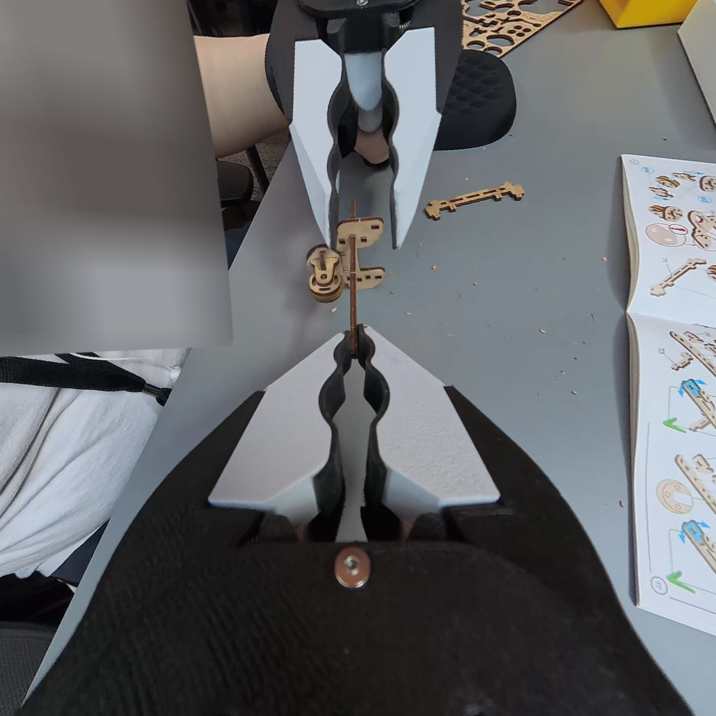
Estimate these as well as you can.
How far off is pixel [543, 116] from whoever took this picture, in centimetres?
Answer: In camera coordinates, pixel [543, 116] has a depth of 26.7 centimetres.
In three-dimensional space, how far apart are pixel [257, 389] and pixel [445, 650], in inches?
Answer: A straight line from pixel [257, 389] to pixel [445, 650] would be 6.4 inches long.
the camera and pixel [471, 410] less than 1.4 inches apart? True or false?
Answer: False
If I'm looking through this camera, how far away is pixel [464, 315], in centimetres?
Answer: Along the camera's viewing axis, pixel [464, 315] is 19.4 centimetres out.
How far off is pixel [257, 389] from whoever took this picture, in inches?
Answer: The distance from the camera to pixel [257, 389] is 7.3 inches.
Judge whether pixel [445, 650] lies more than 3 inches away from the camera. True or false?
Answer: False
